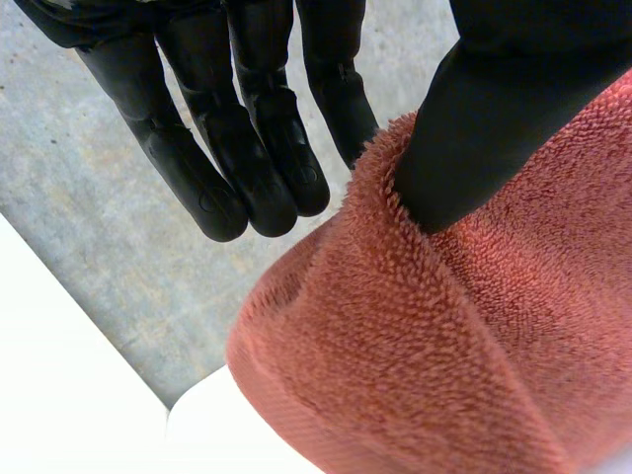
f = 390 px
the depth at the surface at [404, 24]?
Answer:
69.6 centimetres.
Could you estimate how far the surface at [144, 180] is from the camera?
Answer:
63.0 centimetres.
What is the true 3D distance from the surface at [44, 162] to the surface at [154, 329]?
Answer:
31.8 centimetres.
In this image, which is closer: the surface at [49, 394] or the surface at [221, 366]?
Answer:
The surface at [49, 394].
Which has the larger distance to the camera, the surface at [44, 162] or the surface at [154, 329]?
Answer:
The surface at [154, 329].
what is distance between the surface at [144, 180] and the surface at [404, 24]
Answer:
53.2 centimetres.
What is the depth value of the surface at [67, 144]?
Answer:
58.6 centimetres.
